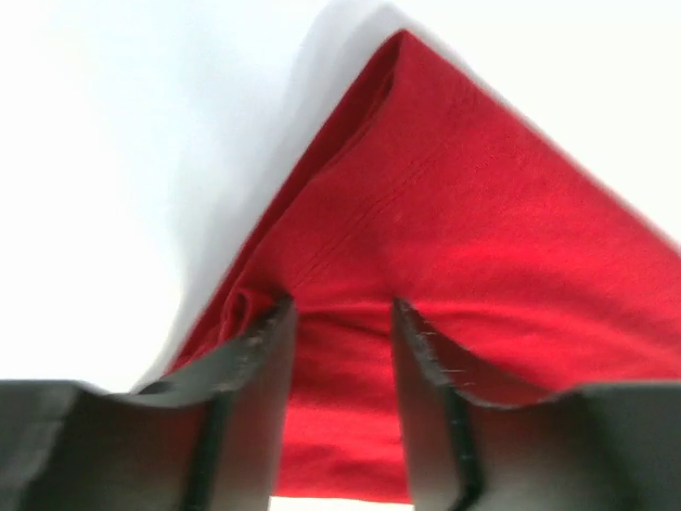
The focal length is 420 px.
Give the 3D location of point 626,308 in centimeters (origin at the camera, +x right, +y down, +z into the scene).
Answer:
(12.2, 2.3, 17.8)

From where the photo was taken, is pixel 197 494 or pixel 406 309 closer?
pixel 197 494

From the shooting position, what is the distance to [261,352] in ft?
0.314

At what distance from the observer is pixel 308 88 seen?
0.377 ft

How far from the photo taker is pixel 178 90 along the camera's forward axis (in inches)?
4.33

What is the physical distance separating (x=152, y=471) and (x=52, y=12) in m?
0.103

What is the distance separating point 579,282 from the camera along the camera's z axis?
16.8 centimetres

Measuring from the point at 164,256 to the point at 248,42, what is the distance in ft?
0.240

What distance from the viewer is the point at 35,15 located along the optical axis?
0.316 ft

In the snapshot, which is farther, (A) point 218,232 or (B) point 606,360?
(B) point 606,360

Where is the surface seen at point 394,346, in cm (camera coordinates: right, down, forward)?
(1.8, 3.0, 14.3)

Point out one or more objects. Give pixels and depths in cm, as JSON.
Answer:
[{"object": "red cloth", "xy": [483, 212], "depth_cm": 14.3}]

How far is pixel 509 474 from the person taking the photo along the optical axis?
5.2cm

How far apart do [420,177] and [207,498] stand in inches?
4.07

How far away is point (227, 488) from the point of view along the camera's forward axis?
0.071 m

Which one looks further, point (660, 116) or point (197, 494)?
point (660, 116)

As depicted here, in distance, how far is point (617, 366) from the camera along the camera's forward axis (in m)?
0.199

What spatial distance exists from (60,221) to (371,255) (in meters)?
0.097
